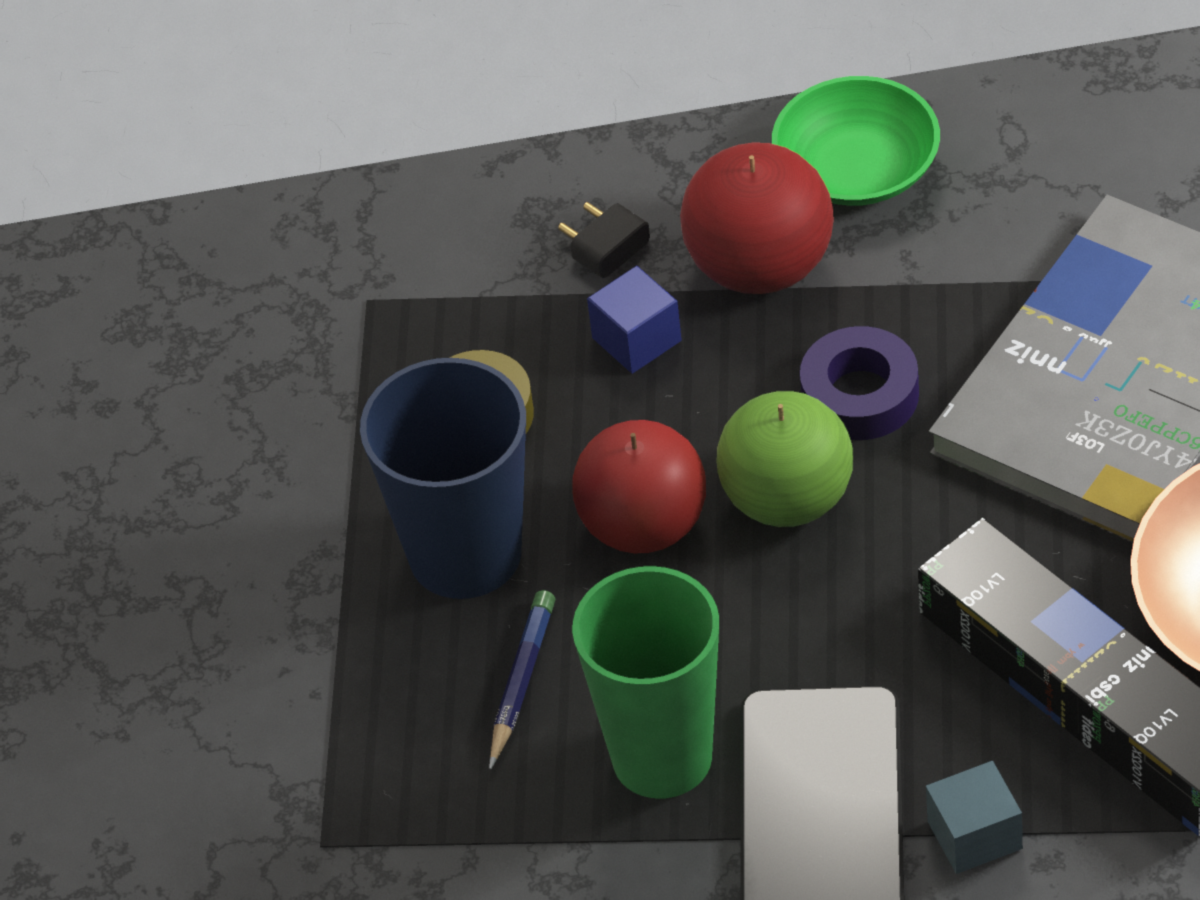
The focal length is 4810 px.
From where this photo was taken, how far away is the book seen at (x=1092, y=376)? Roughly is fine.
2.4 m
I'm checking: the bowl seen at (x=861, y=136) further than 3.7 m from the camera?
no
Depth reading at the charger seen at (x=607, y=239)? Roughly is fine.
2.5 m
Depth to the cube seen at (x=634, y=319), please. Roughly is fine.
2.5 m
